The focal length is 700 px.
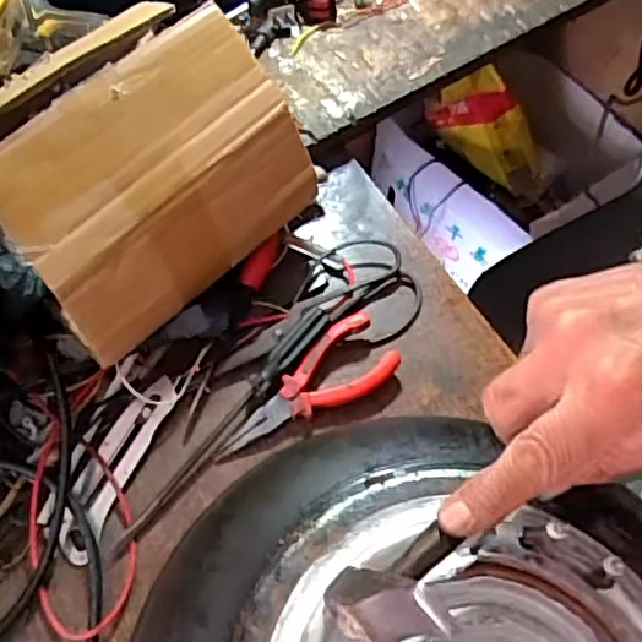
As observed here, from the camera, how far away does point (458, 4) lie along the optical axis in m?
0.679

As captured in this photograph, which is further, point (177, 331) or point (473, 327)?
point (473, 327)

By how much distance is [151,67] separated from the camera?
426 mm

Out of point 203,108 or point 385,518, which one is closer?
point 385,518

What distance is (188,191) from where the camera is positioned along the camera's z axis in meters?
0.444

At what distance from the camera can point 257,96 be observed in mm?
460

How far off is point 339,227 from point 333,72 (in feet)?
0.491

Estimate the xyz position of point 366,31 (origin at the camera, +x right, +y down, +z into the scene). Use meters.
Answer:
(0.044, -0.279, 0.657)

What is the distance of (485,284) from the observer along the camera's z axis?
3.388ft

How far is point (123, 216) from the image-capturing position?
0.427m

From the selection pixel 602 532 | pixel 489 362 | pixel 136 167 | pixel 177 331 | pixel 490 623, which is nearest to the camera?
pixel 490 623

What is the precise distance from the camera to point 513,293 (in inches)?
40.73

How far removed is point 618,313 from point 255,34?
46.4 cm

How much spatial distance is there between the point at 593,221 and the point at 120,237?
0.799m

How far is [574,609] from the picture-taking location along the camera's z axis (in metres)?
0.339

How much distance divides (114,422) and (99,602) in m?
0.115

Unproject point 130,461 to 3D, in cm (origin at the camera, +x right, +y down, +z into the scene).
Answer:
(-13.4, 9.7, 49.6)

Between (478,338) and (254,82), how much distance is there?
0.846ft

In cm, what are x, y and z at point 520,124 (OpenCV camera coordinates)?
(35.6, -35.7, 127.3)

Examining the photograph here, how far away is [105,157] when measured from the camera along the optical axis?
1.381 feet

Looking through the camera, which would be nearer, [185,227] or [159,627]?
[159,627]

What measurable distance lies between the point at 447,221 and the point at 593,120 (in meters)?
0.401

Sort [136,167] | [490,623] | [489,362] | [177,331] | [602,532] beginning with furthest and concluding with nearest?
[489,362], [177,331], [136,167], [602,532], [490,623]
